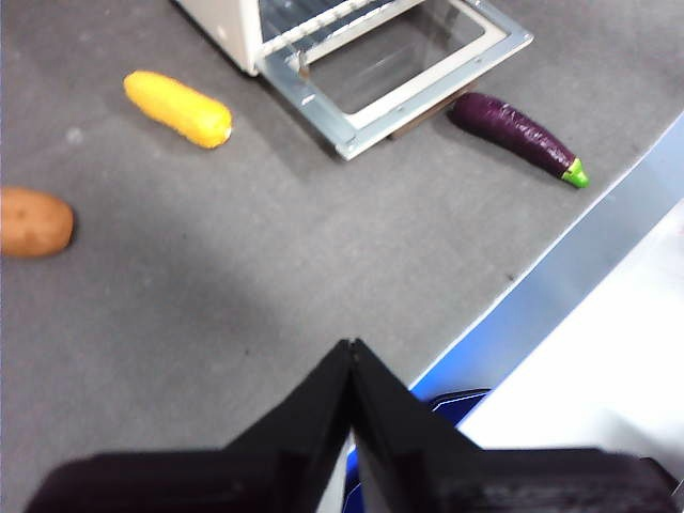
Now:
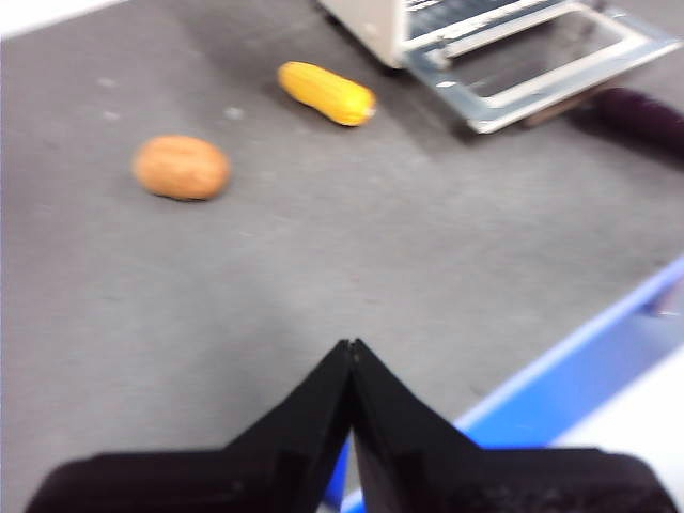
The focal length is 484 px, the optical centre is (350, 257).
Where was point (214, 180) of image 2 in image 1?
[55, 239]
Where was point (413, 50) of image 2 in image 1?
[269, 56]
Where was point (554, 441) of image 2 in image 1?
hidden
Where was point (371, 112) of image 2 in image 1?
[232, 131]
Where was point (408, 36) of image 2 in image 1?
[263, 39]
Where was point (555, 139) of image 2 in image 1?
[419, 149]
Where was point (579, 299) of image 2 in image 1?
[443, 323]
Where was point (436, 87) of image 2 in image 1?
[297, 102]
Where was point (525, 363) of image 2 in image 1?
hidden
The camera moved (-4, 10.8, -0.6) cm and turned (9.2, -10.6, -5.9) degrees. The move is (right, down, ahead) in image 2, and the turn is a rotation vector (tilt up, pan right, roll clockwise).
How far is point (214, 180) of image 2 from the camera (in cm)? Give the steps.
Match in image 1: (55, 239)
Lens distortion: small
With the camera's turn undone = (55, 239) rotated by (-9.2, 10.6, 5.9) degrees = (165, 292)
Parallax in y = 292 - 180 = 112 px
Pixels from centre = 292 - 257 = 35 px
Depth = (focal length * move down - pixels from centre * move ahead) / parallax = (484 * 10.8 - 35 * (-0.6)) / 112 = (5227.2 - (-21)) / 112 = 5248.2 / 112 = 46.9 cm
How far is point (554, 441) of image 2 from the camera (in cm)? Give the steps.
Match in image 1: hidden, so can't triangulate
Depth: about 35.4 cm
